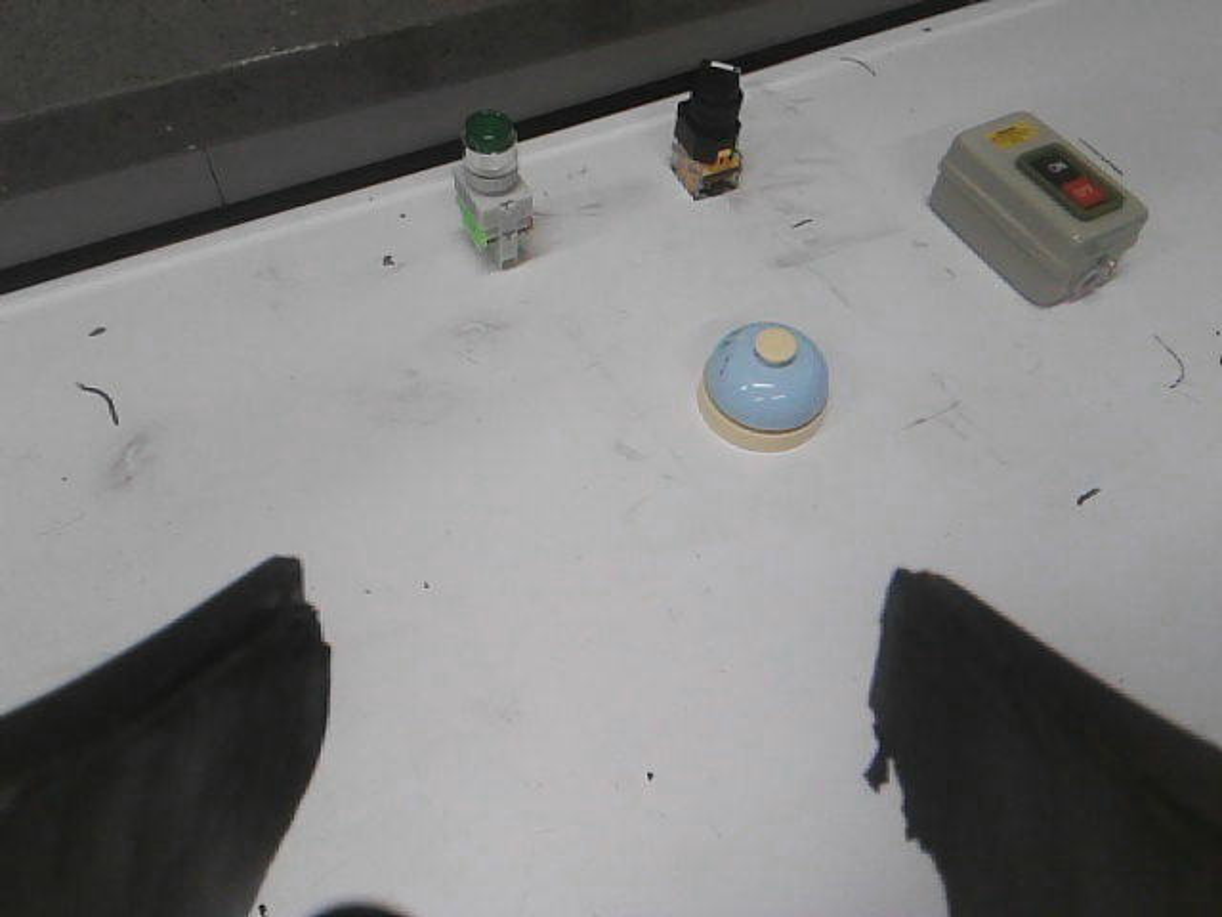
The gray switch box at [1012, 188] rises 5.4 cm from the table.
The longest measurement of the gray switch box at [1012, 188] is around 10.7 cm.
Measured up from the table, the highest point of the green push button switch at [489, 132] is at 8.2 cm.
